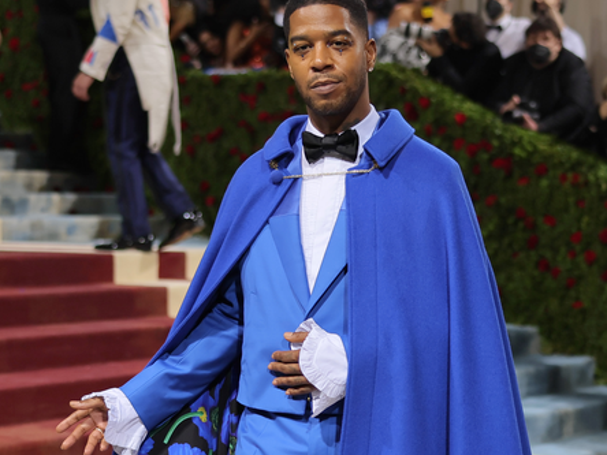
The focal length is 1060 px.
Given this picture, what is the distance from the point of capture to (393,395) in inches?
83.7

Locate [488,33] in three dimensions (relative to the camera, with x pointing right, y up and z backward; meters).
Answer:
(1.41, 1.48, -8.04)

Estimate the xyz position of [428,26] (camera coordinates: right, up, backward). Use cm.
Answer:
(91, 147, -773)

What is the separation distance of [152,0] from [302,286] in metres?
4.27

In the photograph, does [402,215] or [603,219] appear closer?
[402,215]

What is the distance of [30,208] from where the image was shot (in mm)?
7563

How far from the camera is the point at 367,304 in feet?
7.10

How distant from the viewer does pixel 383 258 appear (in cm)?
219

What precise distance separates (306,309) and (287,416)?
228 millimetres

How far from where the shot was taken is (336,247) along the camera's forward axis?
225 centimetres

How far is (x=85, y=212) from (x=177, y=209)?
1.78 meters

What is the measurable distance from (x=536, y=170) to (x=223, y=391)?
14.3 feet

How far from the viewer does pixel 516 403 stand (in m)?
2.22

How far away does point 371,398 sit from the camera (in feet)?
7.02

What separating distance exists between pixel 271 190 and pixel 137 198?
398 centimetres

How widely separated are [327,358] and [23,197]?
18.9ft

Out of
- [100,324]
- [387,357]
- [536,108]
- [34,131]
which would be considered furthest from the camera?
[34,131]

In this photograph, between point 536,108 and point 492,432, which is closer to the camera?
point 492,432

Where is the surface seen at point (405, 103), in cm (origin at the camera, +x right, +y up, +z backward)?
(68, 83, -705)

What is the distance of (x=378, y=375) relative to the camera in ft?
7.01

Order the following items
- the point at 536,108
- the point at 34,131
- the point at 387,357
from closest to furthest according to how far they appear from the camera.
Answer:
the point at 387,357 → the point at 536,108 → the point at 34,131

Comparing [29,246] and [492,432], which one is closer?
[492,432]

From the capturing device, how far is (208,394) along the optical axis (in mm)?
2505
